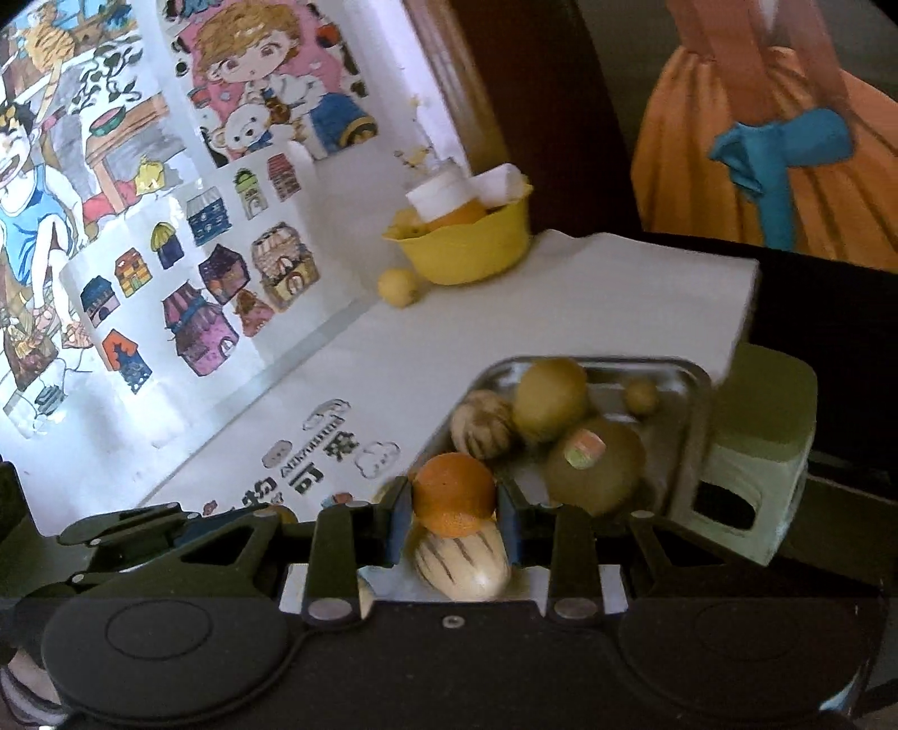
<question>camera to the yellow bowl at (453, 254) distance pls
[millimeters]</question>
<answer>It's roughly 503 millimeters from the lens.</answer>
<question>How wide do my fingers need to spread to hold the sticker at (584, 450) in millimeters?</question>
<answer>22 millimeters</answer>
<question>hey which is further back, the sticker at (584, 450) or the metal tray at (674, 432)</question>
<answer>The metal tray is further.</answer>
